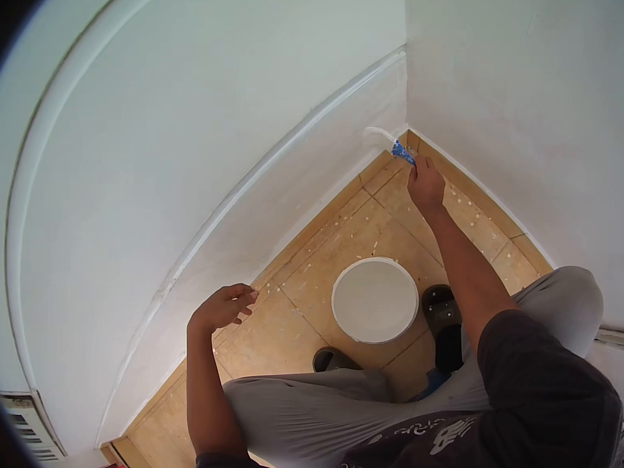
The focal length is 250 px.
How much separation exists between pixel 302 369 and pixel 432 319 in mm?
426

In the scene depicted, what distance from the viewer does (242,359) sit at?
76.9cm

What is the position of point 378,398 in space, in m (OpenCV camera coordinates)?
(0.156, 0.420, 0.509)

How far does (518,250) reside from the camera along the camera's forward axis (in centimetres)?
54.8

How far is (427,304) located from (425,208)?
28.8 centimetres

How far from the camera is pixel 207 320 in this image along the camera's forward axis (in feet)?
1.173

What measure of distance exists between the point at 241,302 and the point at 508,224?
0.732 metres

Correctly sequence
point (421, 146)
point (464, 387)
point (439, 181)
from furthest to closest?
point (421, 146) → point (439, 181) → point (464, 387)

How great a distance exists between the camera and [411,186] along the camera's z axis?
500 millimetres

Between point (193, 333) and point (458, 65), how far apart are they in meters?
0.639

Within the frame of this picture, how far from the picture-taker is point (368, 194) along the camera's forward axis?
72.1 cm

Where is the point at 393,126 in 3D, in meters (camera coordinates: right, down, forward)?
(0.214, -0.292, 0.597)

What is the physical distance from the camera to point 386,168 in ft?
2.395

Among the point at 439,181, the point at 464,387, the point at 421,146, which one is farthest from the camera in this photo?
the point at 421,146

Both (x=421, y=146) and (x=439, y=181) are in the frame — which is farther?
(x=421, y=146)

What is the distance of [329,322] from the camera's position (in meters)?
0.695

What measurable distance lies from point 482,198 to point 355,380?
0.629 m

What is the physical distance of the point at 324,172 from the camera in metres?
0.555

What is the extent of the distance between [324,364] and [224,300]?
0.414m

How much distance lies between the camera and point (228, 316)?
0.384 meters

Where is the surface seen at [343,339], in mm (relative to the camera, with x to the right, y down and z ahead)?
(87, 311, 673)
